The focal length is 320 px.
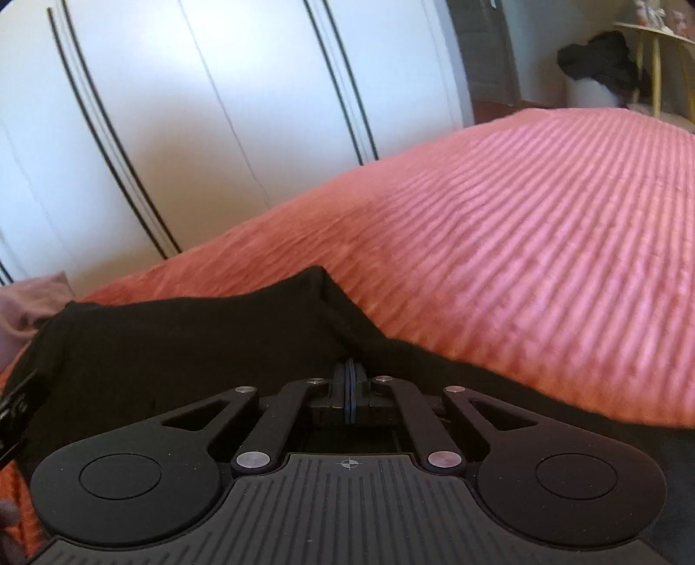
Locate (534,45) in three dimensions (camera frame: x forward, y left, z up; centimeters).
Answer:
(151.1, -125.1, 171.7)

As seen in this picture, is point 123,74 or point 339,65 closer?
point 123,74

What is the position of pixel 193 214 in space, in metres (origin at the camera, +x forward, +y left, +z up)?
(1.078, 0.587, 0.292)

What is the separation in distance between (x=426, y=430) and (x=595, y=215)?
0.662 ft

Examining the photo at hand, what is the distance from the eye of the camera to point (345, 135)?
114.2 cm

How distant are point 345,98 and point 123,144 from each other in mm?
810

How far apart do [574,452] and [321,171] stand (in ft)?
4.117

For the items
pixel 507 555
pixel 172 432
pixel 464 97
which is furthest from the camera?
pixel 464 97

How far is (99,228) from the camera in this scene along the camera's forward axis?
0.914m

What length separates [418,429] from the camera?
0.226 ft

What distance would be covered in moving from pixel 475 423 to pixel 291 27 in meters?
1.221

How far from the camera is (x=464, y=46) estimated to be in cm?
209.3

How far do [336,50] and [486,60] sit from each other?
1.882 m

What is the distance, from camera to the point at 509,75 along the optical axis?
191.6 centimetres

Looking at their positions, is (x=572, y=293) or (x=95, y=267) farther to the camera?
(x=95, y=267)

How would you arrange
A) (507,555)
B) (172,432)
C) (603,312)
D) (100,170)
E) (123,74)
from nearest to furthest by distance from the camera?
1. (507,555)
2. (172,432)
3. (603,312)
4. (123,74)
5. (100,170)

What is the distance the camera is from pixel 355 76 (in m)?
1.011

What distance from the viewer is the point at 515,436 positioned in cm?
6.2

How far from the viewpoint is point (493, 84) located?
2.123 meters

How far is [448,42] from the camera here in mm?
1013

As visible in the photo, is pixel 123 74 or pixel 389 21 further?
pixel 389 21

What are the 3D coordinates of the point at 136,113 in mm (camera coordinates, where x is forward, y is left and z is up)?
(779, 712, 592)
